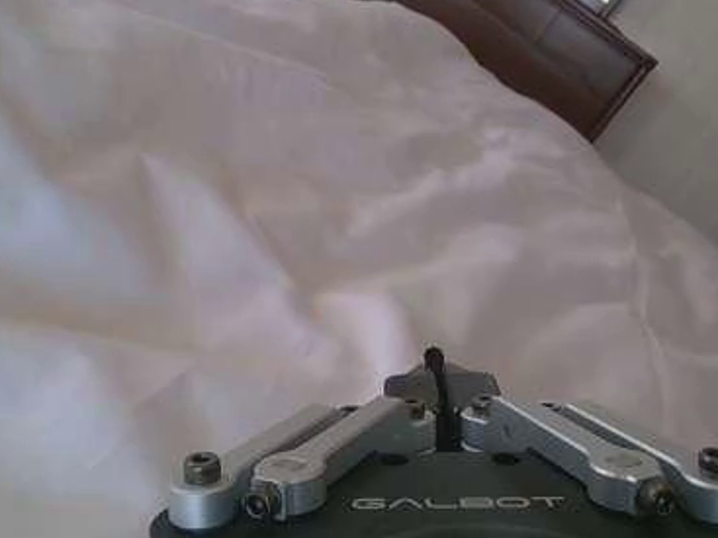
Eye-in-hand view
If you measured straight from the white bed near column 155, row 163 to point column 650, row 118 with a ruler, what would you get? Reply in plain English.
roughly 320.2 cm
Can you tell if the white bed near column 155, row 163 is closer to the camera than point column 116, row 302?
No
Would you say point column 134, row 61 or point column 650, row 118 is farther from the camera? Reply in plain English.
The more distant is point column 650, row 118.
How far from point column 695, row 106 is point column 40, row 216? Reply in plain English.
They're about 331.4 cm apart.
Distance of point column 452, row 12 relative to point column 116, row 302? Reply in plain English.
Roughly 279.2 cm.
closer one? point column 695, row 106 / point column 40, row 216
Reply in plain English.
Closer: point column 40, row 216
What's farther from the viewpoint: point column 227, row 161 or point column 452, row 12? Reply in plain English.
Point column 452, row 12 sits farther back.
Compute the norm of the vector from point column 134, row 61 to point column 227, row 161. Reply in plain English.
About 6.6 cm apart.
